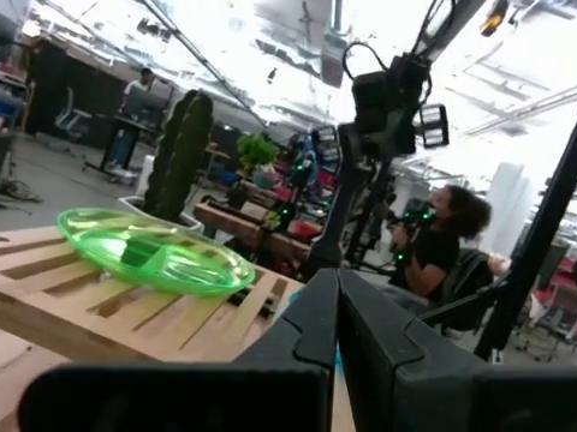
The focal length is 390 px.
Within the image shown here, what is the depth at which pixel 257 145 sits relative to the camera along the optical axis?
228.0cm

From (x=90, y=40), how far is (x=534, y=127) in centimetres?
567.1

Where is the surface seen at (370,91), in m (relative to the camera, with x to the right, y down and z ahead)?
(0.115, -0.173, 0.536)

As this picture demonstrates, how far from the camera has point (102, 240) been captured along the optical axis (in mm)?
322

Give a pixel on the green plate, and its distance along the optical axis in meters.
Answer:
(152,250), 0.345 meters

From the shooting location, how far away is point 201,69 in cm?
532.3

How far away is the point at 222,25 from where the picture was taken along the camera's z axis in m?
5.24

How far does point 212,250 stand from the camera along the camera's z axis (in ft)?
1.29

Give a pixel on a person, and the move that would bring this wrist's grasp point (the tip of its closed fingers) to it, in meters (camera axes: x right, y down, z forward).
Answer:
(440,240), offset (0.854, 0.121, 2.071)

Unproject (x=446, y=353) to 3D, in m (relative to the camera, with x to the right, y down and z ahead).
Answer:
(0.025, 0.022, 0.060)

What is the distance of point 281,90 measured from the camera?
5327 millimetres

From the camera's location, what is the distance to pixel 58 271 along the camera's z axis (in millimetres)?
245

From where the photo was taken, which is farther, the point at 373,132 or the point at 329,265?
the point at 329,265

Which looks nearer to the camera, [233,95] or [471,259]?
[471,259]

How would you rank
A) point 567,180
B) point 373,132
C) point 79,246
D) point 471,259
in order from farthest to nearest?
point 471,259, point 567,180, point 373,132, point 79,246

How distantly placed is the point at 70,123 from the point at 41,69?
72.7cm

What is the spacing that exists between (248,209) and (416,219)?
0.98m

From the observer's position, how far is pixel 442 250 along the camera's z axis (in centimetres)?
218.2

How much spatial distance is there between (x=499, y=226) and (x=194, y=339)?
4.95 meters
